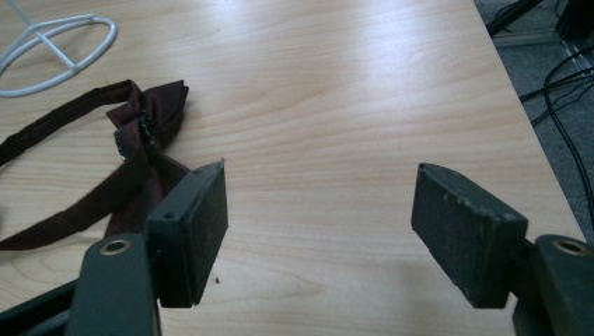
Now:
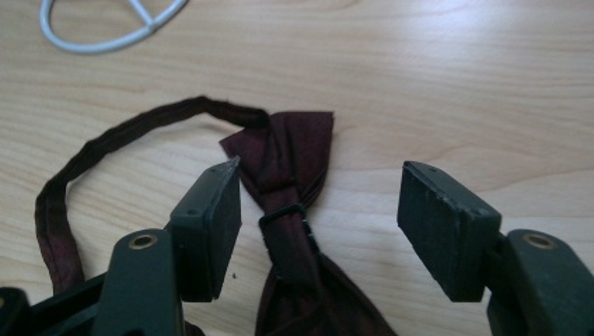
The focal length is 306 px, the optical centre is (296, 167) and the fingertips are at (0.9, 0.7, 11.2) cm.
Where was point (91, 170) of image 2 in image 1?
[15, 160]
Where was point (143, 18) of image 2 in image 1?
[67, 64]
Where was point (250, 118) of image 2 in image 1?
[124, 90]
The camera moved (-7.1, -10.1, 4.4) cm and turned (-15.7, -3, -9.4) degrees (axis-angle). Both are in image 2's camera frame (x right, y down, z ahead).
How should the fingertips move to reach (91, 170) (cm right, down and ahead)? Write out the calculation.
In image 1: (15, 160)
Lens distortion: small
Corrected for the turn = (15, 160) rotated by (15.7, 3, 9.4) degrees = (38, 29)
Disparity in y = 29 - 170 = -141 px
Pixels from centre = 29 - 167 = -138 px
Depth = (focal length * move down - pixels from centre * move ahead) / disparity = (306 * (-10.1) - (-138) * 4.4) / (-141) = (-3090.6 - (-607.2)) / (-141) = -2483.4 / (-141) = 17.6 cm
Right of the camera = (x - centre x) * depth / focal length = (91 - 296) * 17.6 / 306 = -11.8 cm
Down from the camera = (y - centre y) * depth / focal length = (170 - 167) * 17.6 / 306 = 0.2 cm
Offset = (right, down, depth) - fingertips = (-11.8, 0.2, 17.6) - (0.9, 0.7, 11.2) = (-12.7, -0.5, 6.4) cm
Between the fingers? no
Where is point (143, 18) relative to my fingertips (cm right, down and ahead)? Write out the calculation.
In image 1: (67, 64)
Lens distortion: small
Corrected for the turn = (67, 64) rotated by (15.7, 3, 9.4) degrees = (86, -77)
Disparity in y = -77 - 18 = -95 px
Pixels from centre = -77 - 167 = -244 px
Depth = (focal length * move down - pixels from centre * move ahead) / disparity = (306 * (-10.1) - (-244) * 4.4) / (-95) = (-3090.6 - (-1073.6)) / (-95) = -2017 / (-95) = 21.2 cm
Right of the camera ~ -10.7 cm
Down from the camera ~ -10.5 cm
Offset = (right, down, depth) - fingertips = (-10.7, -10.5, 21.2) - (0.9, 0.7, 11.2) = (-11.6, -11.2, 10.0) cm
Between the fingers? no
